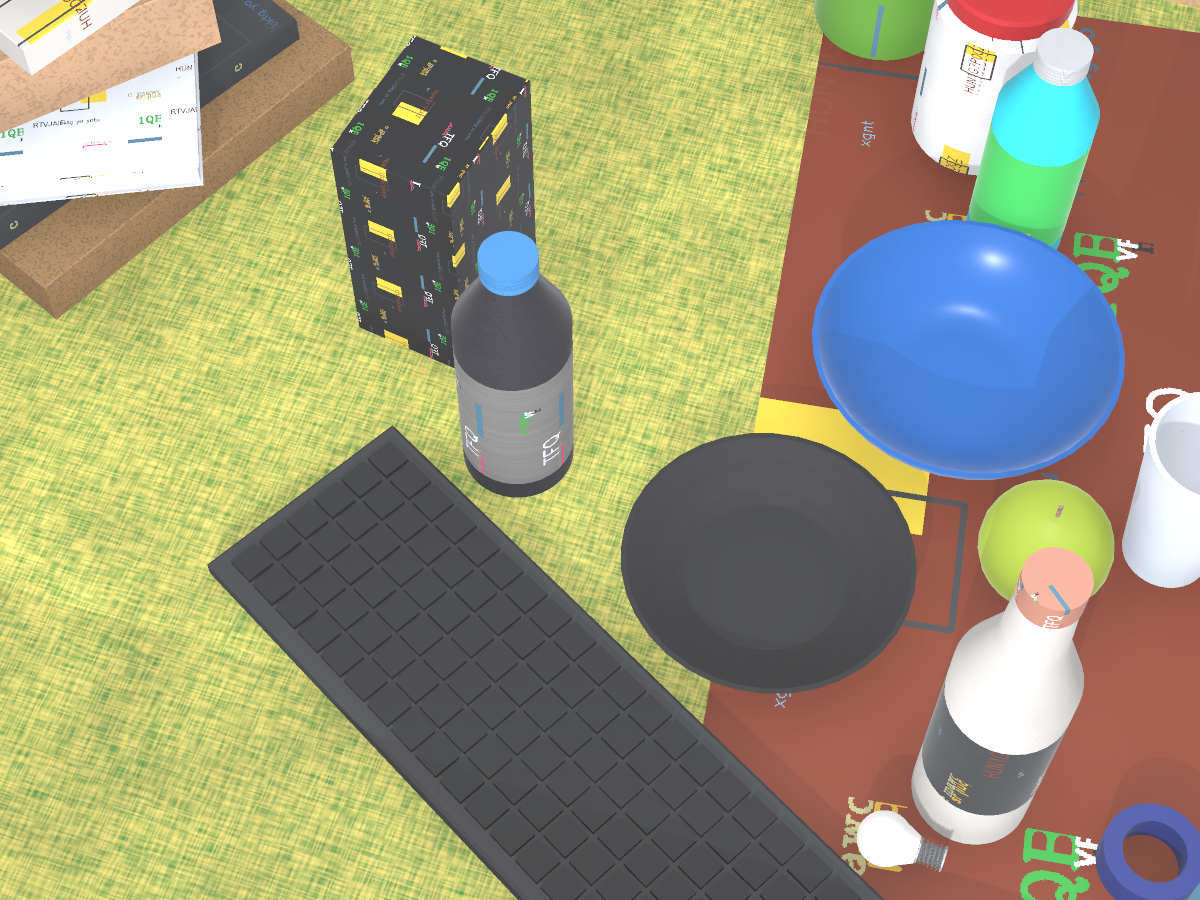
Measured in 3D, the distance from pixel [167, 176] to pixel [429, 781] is 392 mm.
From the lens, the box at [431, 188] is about 1054 mm away.
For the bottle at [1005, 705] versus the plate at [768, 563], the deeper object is the plate.
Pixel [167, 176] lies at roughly 1190 mm from the camera.
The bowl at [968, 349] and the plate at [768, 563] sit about 186 mm from each other.
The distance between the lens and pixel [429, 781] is 1045 mm.
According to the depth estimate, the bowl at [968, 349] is 1196 mm from the camera.
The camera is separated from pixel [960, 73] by 1194 mm.
